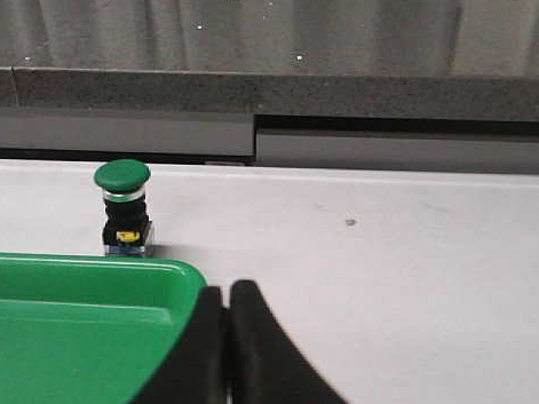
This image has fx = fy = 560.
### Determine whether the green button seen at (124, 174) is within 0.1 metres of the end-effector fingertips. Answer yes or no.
no

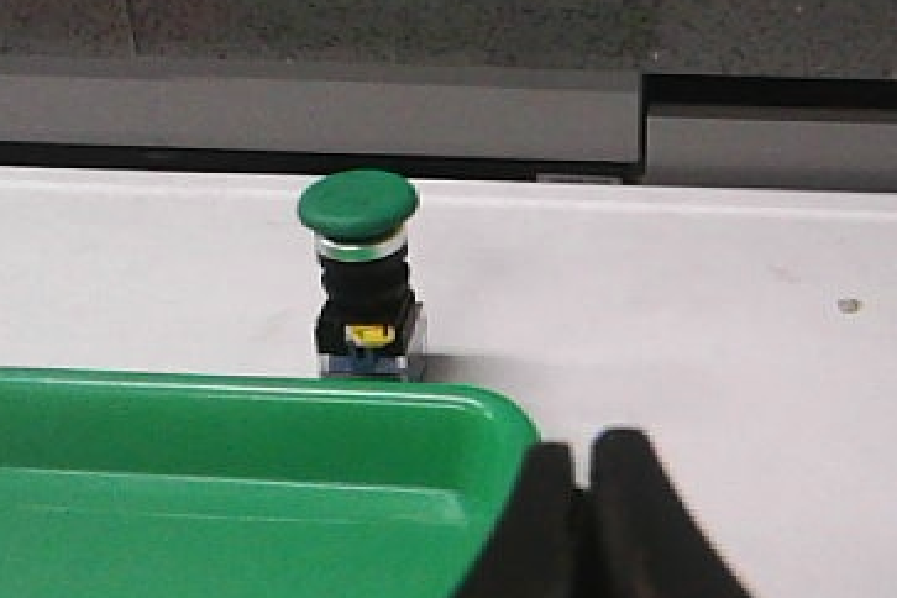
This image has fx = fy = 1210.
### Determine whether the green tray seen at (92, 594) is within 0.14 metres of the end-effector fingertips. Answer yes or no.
no

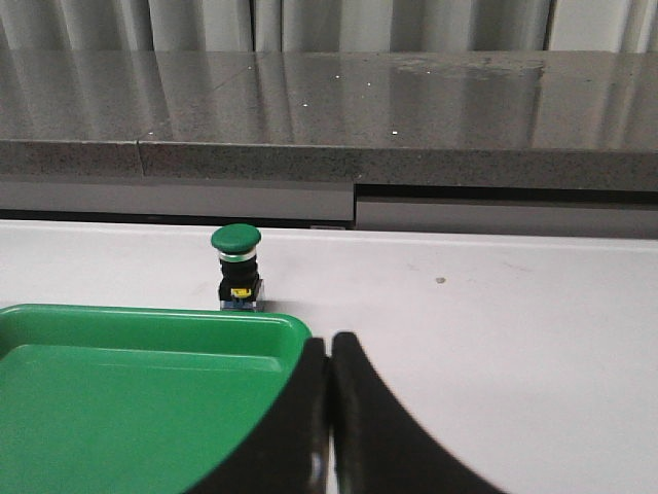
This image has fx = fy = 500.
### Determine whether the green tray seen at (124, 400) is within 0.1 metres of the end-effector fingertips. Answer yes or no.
no

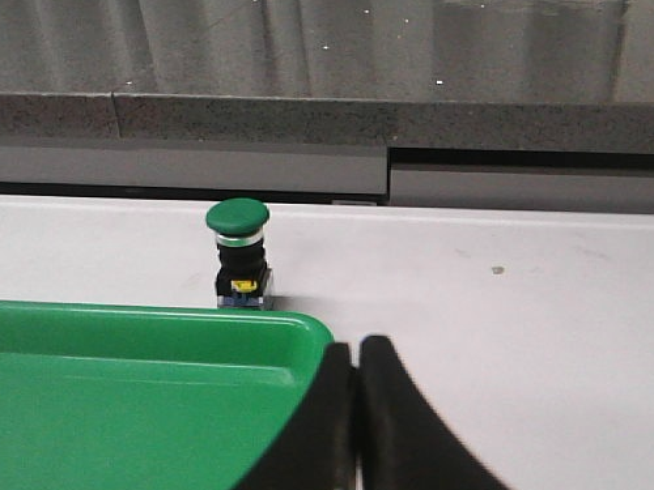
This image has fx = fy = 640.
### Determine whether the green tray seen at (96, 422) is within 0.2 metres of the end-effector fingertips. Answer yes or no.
no

